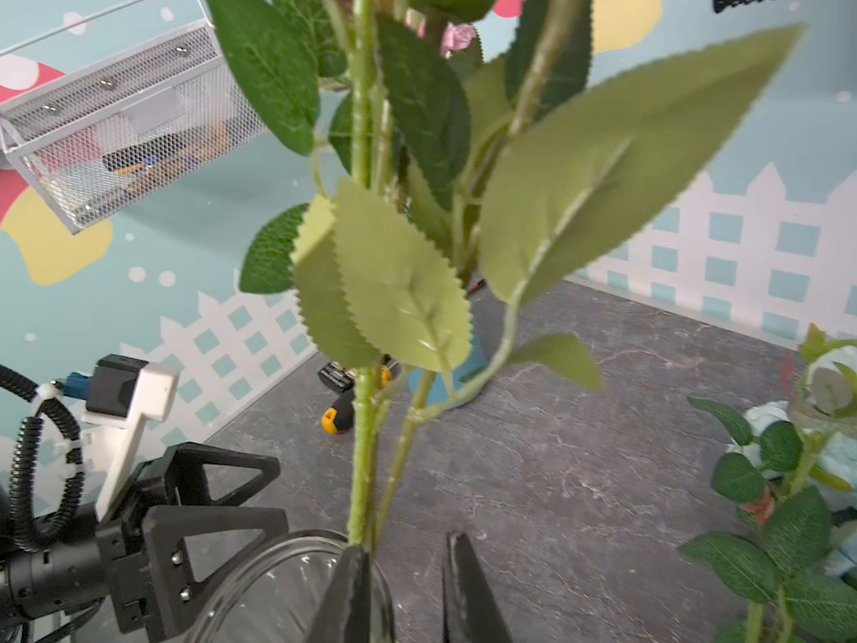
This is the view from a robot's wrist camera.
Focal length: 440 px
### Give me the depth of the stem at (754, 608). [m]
0.276

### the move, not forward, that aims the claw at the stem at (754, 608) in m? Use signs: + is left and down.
(-0.221, +0.182)

